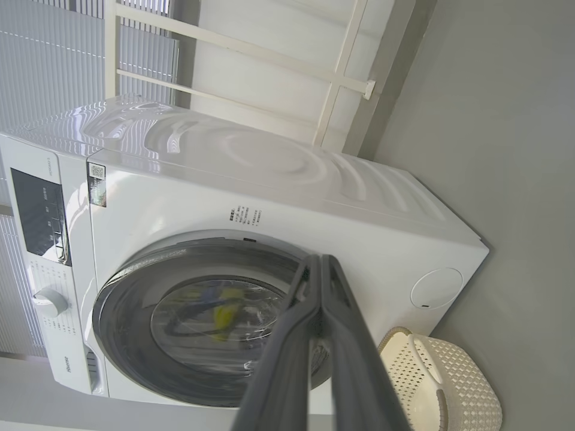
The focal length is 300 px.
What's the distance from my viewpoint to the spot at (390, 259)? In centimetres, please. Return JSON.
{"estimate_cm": 49.8}
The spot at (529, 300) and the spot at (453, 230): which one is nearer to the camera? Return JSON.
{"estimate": "spot at (529, 300)"}
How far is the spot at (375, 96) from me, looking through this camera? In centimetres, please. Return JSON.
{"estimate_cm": 106.7}
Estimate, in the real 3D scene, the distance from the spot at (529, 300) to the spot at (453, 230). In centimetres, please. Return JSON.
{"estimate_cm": 15.8}
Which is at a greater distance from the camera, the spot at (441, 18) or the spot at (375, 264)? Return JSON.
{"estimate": "spot at (441, 18)"}
